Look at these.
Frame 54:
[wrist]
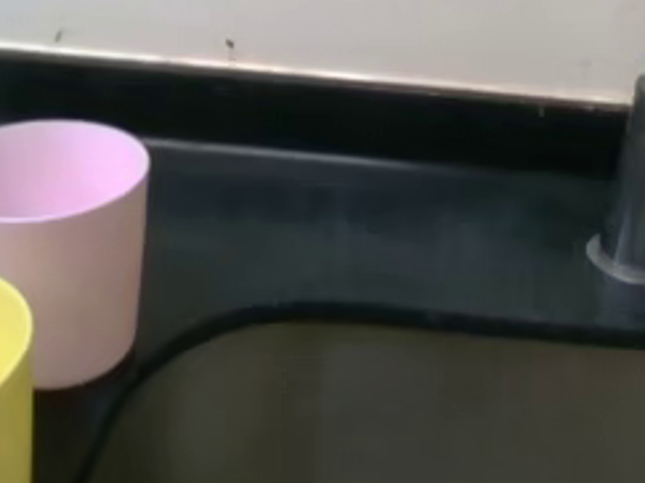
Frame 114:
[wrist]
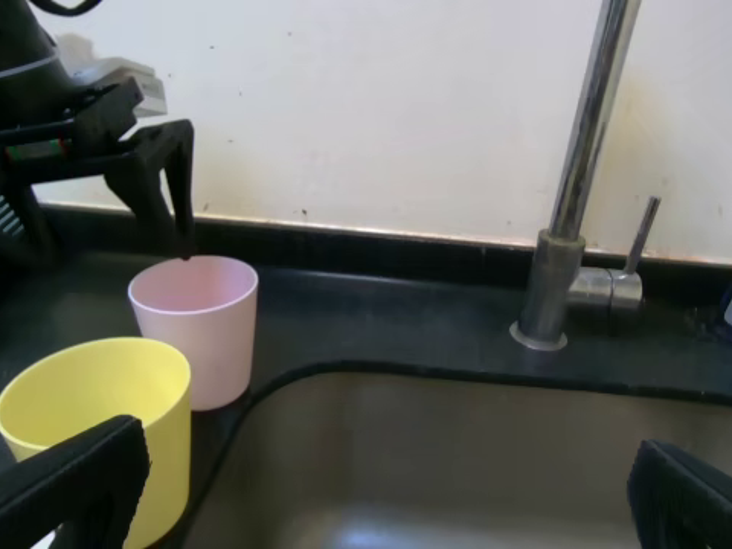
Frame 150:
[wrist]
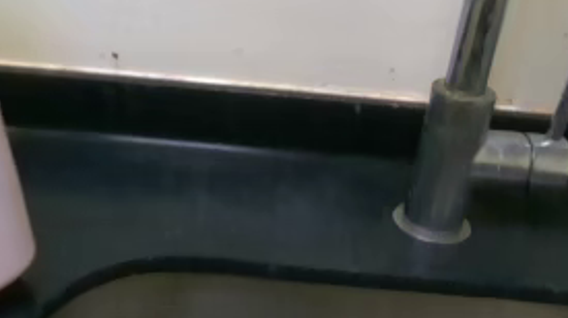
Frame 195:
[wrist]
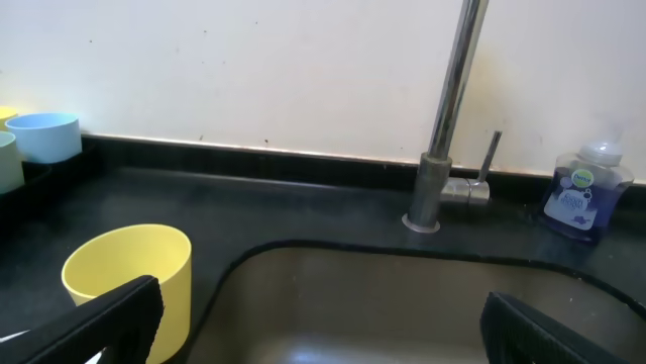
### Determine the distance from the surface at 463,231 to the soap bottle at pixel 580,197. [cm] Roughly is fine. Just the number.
14

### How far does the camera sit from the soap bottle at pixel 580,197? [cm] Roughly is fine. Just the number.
39

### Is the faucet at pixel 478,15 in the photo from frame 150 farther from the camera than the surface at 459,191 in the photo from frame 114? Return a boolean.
false

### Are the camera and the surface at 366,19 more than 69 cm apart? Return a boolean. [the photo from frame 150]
false

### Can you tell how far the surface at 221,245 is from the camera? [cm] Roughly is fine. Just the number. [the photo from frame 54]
39

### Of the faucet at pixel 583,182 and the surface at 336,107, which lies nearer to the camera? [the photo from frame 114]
faucet at pixel 583,182

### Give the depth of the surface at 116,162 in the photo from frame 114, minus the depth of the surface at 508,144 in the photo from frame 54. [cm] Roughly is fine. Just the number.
-20

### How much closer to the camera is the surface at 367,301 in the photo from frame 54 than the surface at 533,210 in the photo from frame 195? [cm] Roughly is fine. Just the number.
9

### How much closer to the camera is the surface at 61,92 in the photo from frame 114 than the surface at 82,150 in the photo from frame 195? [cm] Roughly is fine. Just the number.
19

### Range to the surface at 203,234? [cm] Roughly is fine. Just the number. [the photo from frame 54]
40

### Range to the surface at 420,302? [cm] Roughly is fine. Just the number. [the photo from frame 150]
37

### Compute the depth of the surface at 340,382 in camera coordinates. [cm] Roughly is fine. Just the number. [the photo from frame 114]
36

